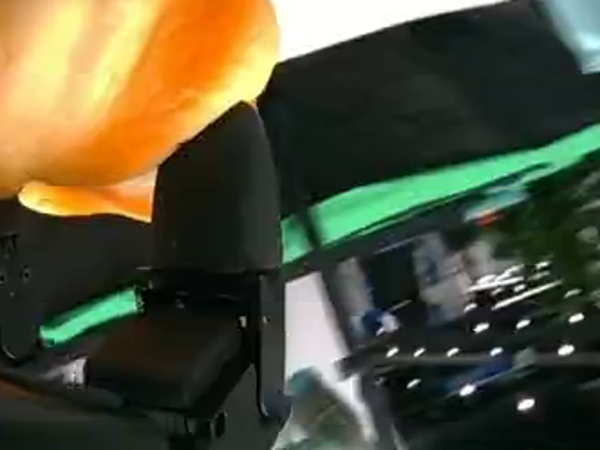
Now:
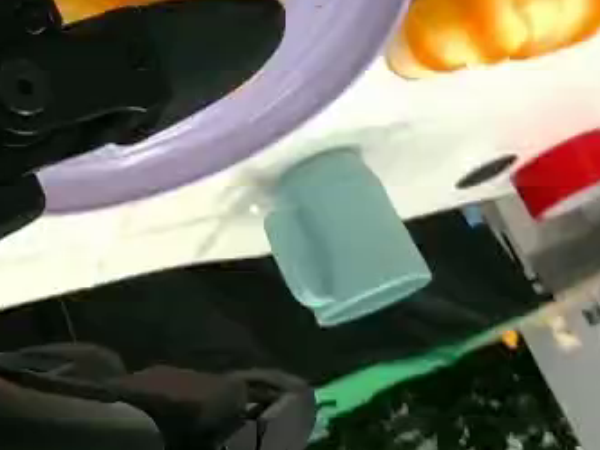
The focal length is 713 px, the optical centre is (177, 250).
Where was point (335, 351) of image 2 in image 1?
[550, 111]
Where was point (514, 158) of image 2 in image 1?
out of view
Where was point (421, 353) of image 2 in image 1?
out of view
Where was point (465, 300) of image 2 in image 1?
out of view
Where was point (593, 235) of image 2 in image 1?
out of view
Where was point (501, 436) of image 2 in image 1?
out of view
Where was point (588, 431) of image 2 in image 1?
out of view
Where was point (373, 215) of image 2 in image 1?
out of view
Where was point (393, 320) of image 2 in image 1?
out of view
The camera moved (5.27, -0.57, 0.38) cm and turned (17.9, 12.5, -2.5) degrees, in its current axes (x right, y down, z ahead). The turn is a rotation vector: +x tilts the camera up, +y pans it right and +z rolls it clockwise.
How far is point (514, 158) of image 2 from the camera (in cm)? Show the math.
Same point in image 1: out of view, so can't triangulate
Depth ~ 63.6 cm
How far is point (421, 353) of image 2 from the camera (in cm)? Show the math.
Same point in image 1: out of view, so can't triangulate
Depth ~ 100.1 cm
